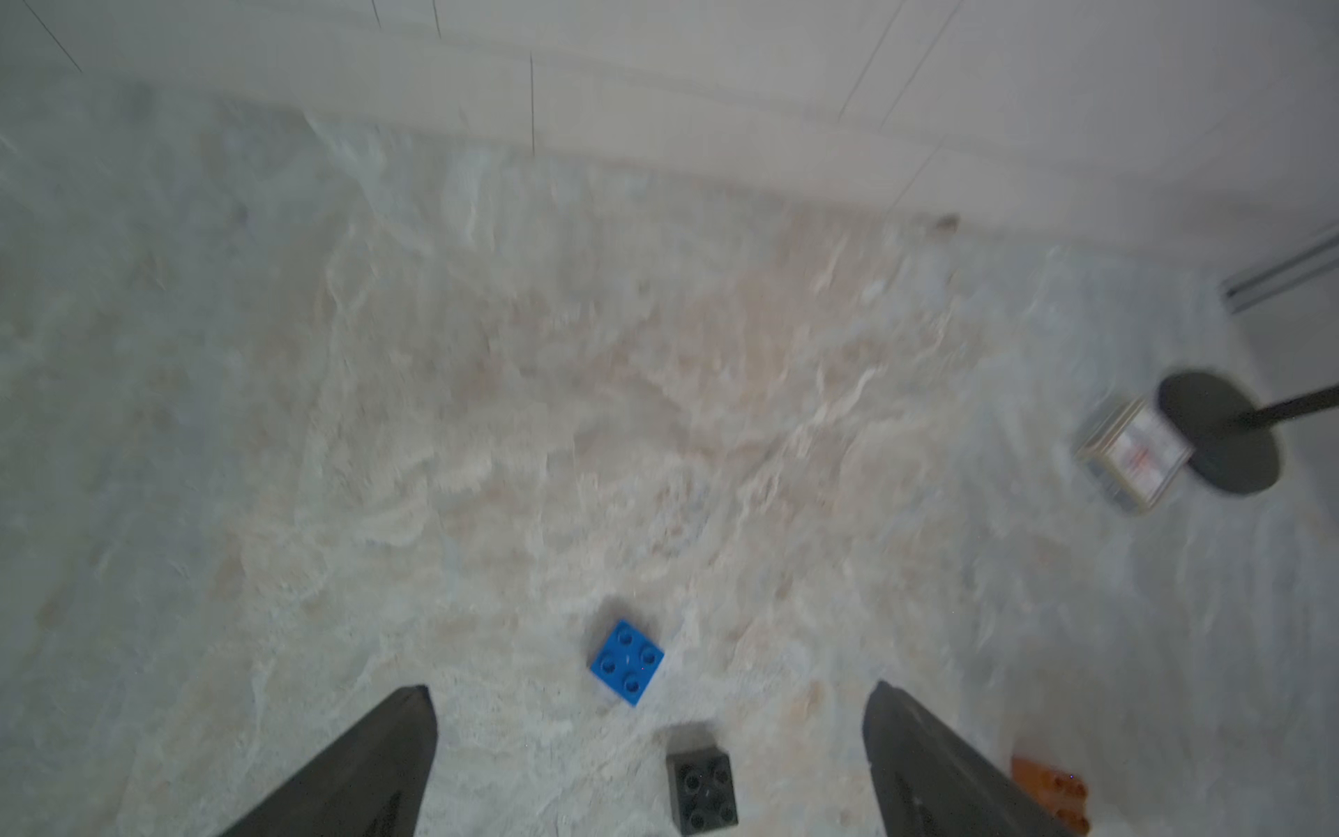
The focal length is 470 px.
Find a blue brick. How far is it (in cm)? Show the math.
Position in the image: (626, 661)
Endpoints: (602, 645), (651, 678)
Apparent size = sqrt((651 - 602)^2 + (678 - 645)^2) = 59 px
Physical size ≈ 3.1 cm
Distance from the camera = focal length * physical size / apparent size = 470 * 3.1 / 59 = 24.7 cm
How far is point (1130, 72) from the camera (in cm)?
34.9
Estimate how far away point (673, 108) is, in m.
0.362
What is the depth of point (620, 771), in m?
0.253
